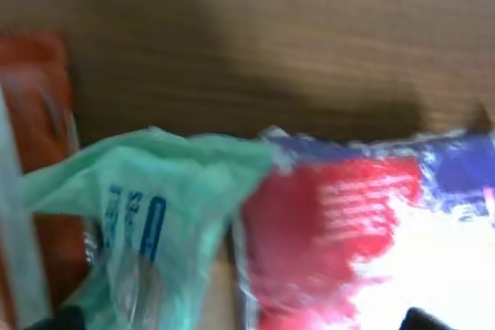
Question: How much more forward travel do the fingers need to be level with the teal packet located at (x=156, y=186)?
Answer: 42mm

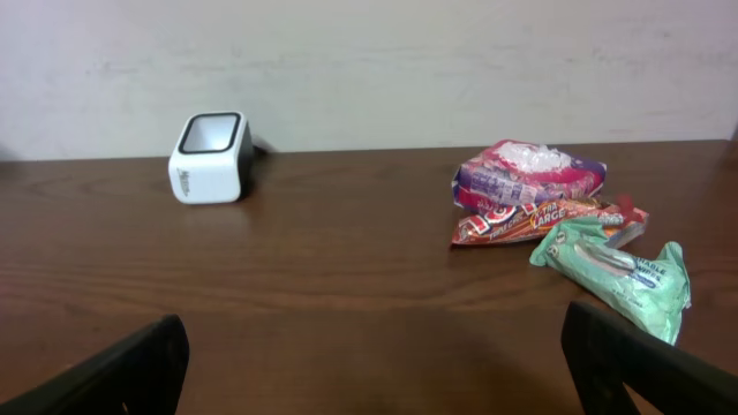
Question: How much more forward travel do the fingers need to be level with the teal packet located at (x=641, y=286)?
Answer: 153mm

